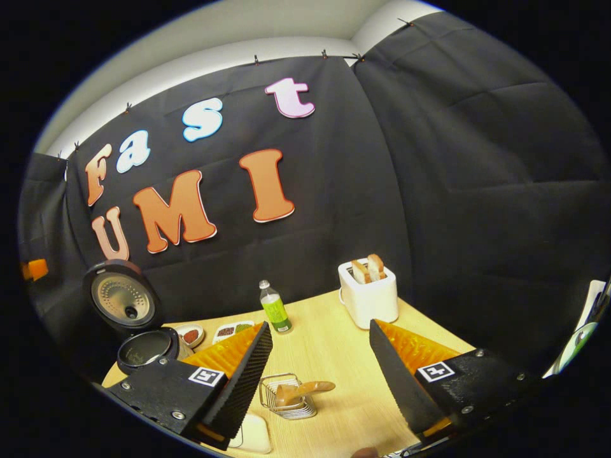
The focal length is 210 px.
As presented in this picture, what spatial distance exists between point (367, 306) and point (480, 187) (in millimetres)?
539

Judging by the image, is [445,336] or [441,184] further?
[441,184]

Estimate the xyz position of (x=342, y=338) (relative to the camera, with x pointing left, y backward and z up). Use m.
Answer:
(-0.094, -0.464, -0.331)

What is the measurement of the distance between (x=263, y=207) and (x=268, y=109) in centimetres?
47.5

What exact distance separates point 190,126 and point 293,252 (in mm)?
758

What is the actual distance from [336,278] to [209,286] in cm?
54.0

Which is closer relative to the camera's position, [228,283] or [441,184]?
[441,184]

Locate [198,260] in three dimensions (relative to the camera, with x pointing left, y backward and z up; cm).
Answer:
(43.5, -74.0, -14.1)

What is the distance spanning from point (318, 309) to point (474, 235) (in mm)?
620

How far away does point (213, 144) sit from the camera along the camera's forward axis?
0.69m

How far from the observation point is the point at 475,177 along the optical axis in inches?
18.18

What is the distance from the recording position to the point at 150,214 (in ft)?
2.23

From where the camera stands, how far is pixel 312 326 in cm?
56.8

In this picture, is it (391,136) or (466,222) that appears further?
(391,136)

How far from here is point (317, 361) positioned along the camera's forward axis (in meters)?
0.39

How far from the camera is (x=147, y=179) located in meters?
0.66

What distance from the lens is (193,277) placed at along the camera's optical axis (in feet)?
2.44

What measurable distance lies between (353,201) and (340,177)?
12.0 cm

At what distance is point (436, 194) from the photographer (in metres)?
0.63

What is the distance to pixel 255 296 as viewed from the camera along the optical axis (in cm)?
79.4

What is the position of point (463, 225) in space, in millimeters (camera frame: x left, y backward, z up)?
(-538, -545, 18)

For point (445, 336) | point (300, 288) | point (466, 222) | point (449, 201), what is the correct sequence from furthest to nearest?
1. point (300, 288)
2. point (449, 201)
3. point (466, 222)
4. point (445, 336)

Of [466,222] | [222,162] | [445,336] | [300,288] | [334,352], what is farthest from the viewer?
[300,288]
